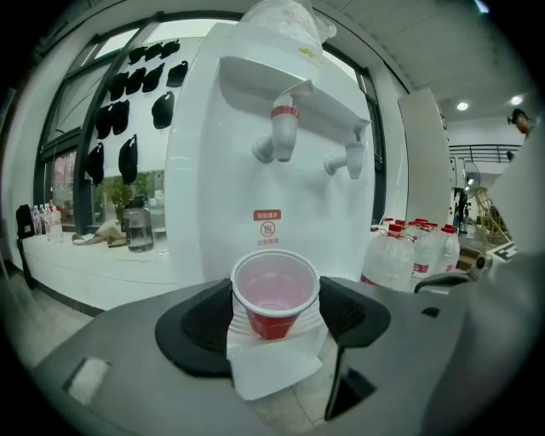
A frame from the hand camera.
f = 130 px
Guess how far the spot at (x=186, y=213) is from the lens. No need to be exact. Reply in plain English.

It's roughly 89 millimeters from the lens.

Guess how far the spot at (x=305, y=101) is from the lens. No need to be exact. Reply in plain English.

It's roughly 135 millimeters from the lens.

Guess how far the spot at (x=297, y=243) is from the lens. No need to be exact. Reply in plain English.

It's roughly 175 millimeters from the lens.

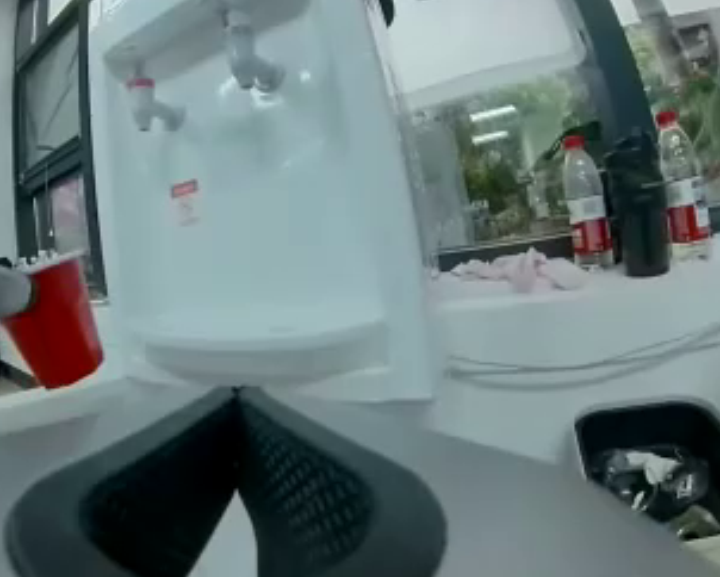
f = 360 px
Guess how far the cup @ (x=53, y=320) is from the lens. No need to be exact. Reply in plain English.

It's roughly 154 millimeters from the lens.

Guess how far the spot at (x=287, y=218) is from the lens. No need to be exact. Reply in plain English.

It's roughly 276 millimeters from the lens.

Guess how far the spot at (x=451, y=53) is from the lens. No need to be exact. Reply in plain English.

It's roughly 765 millimeters from the lens.

